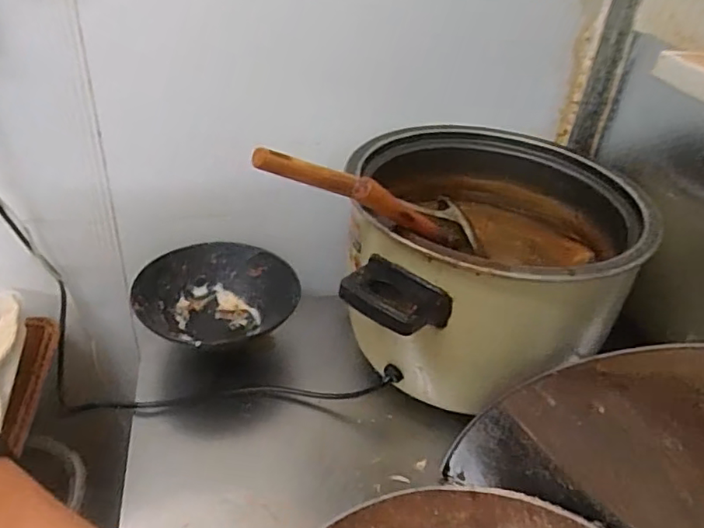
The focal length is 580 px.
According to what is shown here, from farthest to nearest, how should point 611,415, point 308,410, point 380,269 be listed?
point 308,410, point 380,269, point 611,415

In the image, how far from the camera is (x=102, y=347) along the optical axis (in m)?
0.841

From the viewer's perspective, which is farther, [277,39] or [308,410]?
[277,39]

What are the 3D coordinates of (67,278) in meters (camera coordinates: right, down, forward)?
(-0.382, 0.019, 0.772)

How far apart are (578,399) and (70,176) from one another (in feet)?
1.971

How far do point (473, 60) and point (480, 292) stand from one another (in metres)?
0.378

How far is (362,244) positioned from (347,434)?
0.691 feet

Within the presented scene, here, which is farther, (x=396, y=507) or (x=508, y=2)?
(x=508, y=2)

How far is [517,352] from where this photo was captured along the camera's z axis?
21.71 inches

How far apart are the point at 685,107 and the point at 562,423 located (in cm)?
42.9

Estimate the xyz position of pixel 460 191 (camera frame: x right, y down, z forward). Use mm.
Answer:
(142, -95, 753)

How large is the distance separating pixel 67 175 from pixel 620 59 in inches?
26.30

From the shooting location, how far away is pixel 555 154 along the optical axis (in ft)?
2.277

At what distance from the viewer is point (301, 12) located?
700 millimetres

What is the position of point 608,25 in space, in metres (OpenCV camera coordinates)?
(0.302, -0.281, 0.677)

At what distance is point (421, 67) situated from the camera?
0.770m

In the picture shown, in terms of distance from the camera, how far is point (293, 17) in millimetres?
711

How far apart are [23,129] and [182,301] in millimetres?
263

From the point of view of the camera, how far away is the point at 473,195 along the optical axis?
754 mm

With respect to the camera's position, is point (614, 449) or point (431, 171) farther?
point (431, 171)

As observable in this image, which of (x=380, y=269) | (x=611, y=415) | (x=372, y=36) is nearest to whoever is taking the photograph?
(x=611, y=415)

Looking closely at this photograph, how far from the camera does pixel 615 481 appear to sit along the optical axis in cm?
47.8

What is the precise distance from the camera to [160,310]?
2.269ft
